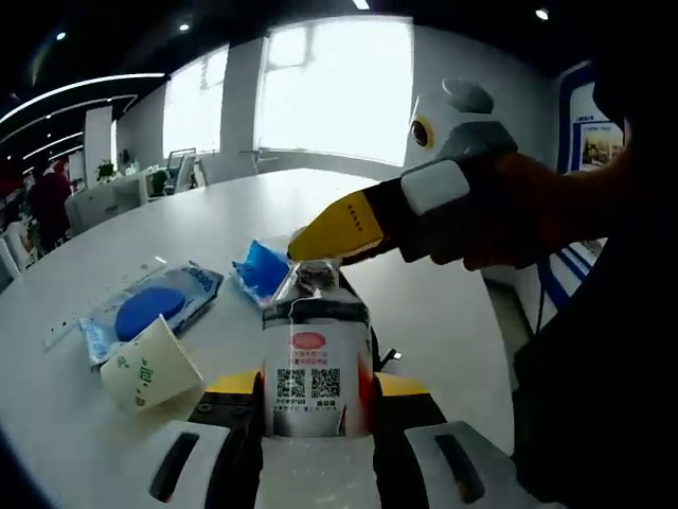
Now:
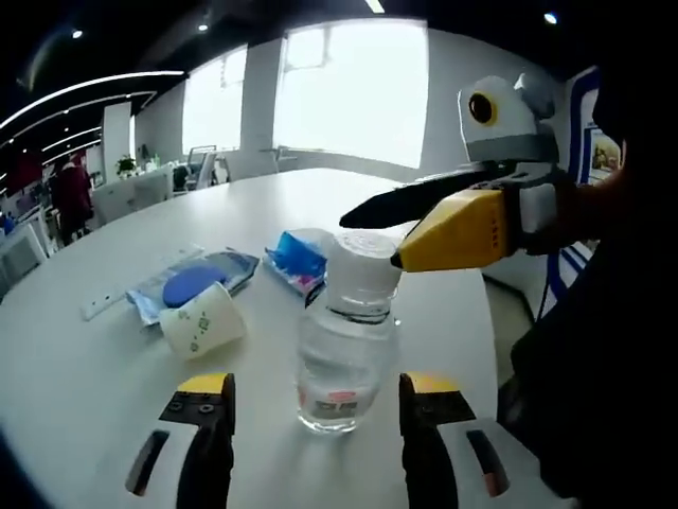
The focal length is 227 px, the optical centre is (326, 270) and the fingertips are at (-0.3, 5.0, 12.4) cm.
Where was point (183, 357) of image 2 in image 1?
[131, 411]
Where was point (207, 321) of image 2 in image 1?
[149, 372]
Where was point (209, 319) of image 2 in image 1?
[151, 369]
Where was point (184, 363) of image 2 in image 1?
[138, 413]
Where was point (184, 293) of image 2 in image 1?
[139, 320]
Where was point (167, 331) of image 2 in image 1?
[107, 381]
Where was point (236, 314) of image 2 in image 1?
[184, 359]
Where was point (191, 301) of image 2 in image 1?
[135, 340]
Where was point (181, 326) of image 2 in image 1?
[121, 376]
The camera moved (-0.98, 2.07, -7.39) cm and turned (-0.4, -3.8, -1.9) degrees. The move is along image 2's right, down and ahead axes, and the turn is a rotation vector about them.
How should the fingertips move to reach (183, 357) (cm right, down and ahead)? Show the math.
Match in image 1: (131, 411)
Lens distortion: too large to triangulate
Depth by eye ≈ 19.9 cm
Right of the camera ≈ -15.6 cm
Down from the camera ≈ 9.6 cm
From the fingertips = (right, down, depth) − fingertips = (-15.6, 9.6, 19.9) − (-0.3, 5.0, 12.4) = (-15.3, 4.6, 7.5) cm
Between the fingers? no
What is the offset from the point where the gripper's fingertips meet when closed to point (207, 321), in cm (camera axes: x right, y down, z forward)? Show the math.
Match in image 1: (149, 372)
Lens distortion: too large to triangulate
Depth by eye ≈ 20.7 cm
Right of the camera ≈ -12.3 cm
Down from the camera ≈ 5.3 cm
From the fingertips = (right, down, depth) − fingertips = (-12.3, 5.3, 20.7) − (-0.3, 5.0, 12.4) = (-12.0, 0.3, 8.3) cm
Between the fingers? no
